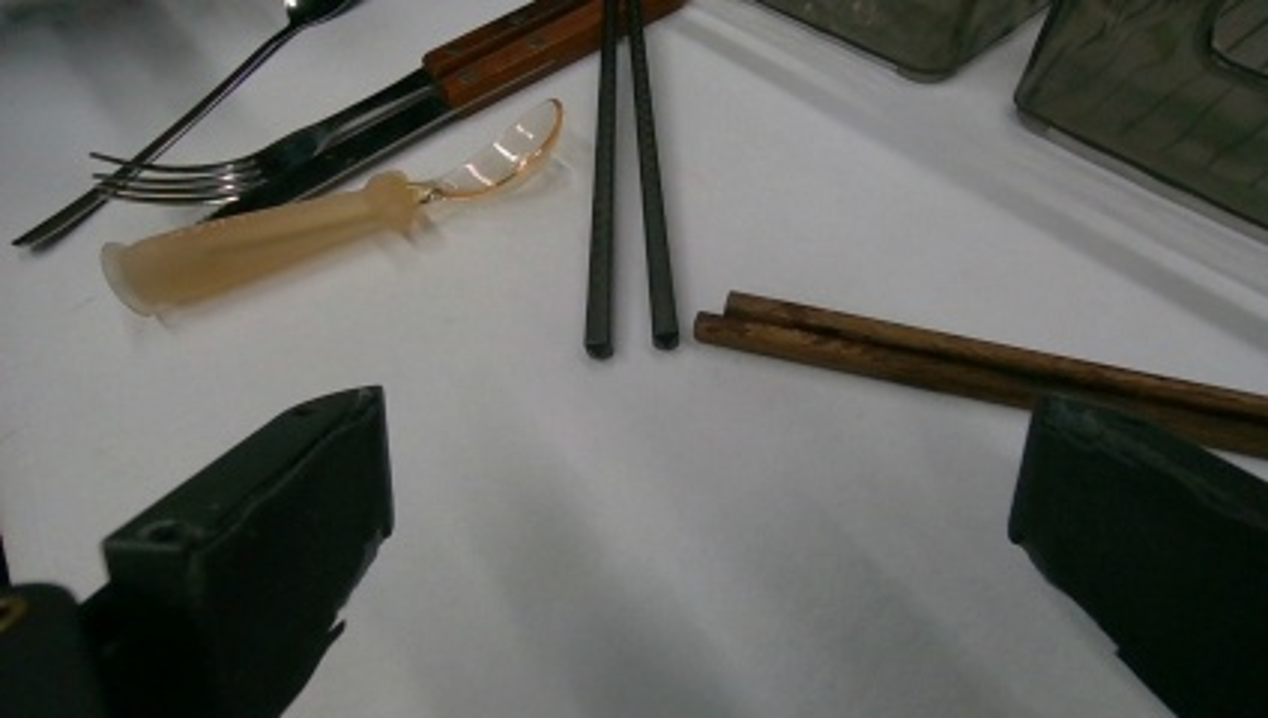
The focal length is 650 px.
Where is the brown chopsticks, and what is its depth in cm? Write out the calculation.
Position in the image: (970, 360)
Edge pixels: (978, 399), (989, 343)
Size in pixels = √((989 − 978)² + (399 − 343)²) = 57 px
True size ≈ 1.2 cm
Distance = focal length × true size / size in pixels = 650 × 1.2 / 57 = 13.7 cm
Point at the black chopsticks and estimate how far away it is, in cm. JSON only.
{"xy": [650, 180], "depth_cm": 18.0}
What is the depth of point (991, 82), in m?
0.19
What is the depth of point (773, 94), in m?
0.20
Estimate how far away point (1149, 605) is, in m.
0.07
